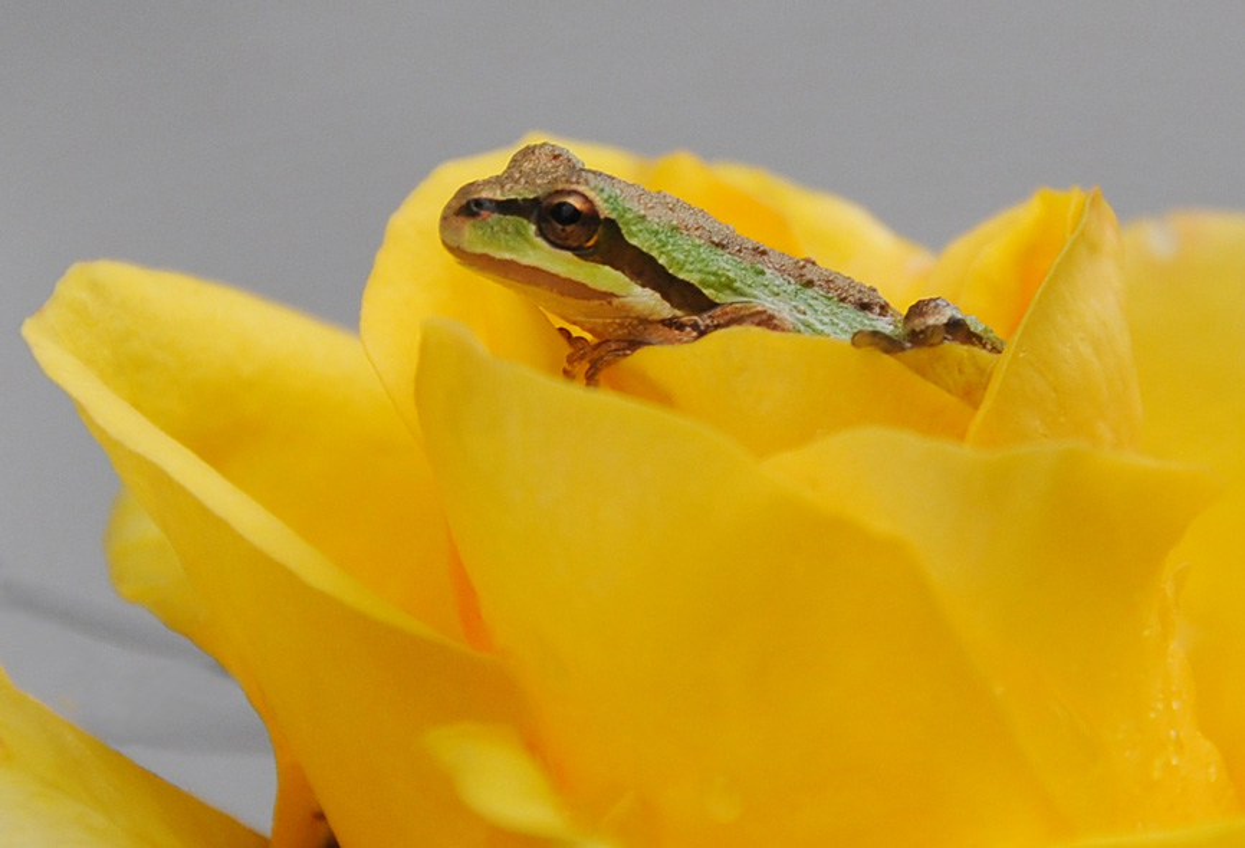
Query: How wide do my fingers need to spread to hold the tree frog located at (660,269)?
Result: 1.0 centimetres
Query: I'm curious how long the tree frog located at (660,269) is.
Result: 3.0 centimetres
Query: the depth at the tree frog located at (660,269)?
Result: 10.7 centimetres
